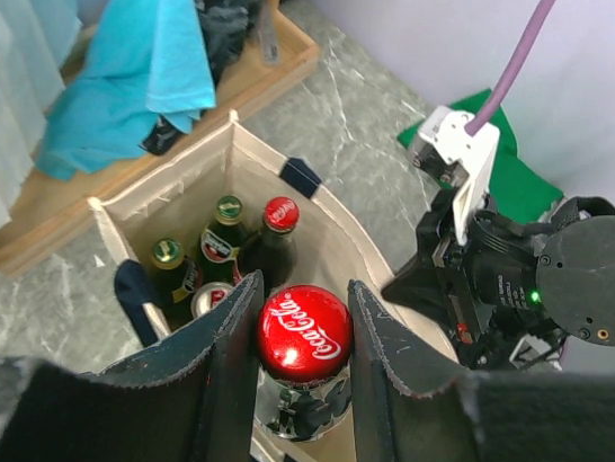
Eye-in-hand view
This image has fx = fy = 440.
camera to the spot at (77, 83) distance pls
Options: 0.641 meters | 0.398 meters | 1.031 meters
0.641 meters
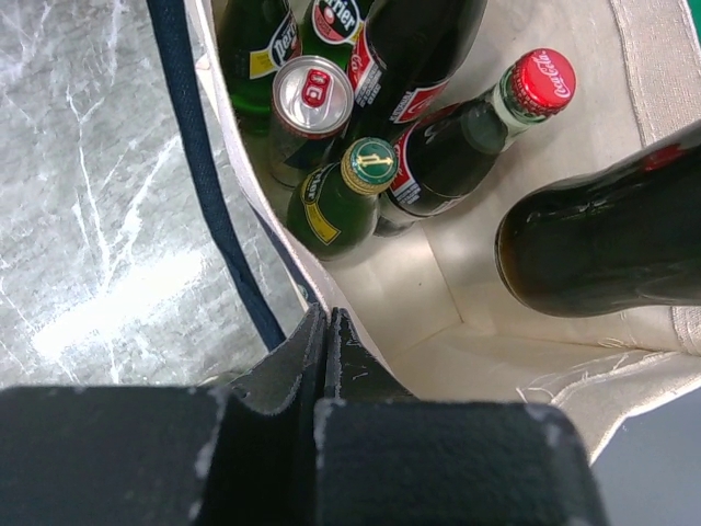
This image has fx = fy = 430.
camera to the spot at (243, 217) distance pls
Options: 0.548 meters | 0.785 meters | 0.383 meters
0.383 meters
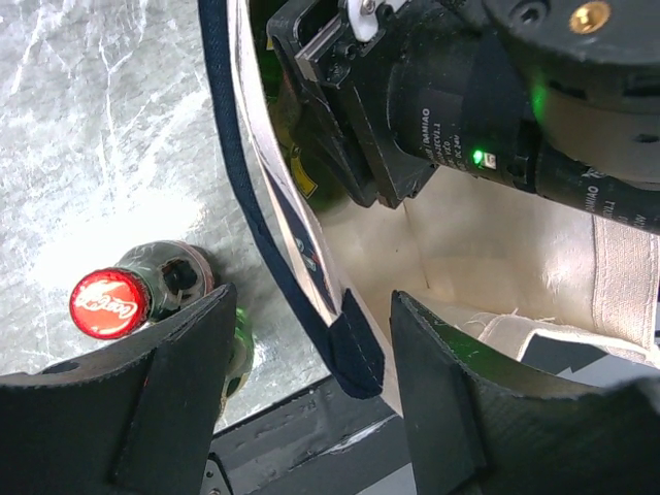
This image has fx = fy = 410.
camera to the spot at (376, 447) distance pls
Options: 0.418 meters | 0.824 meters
0.418 meters
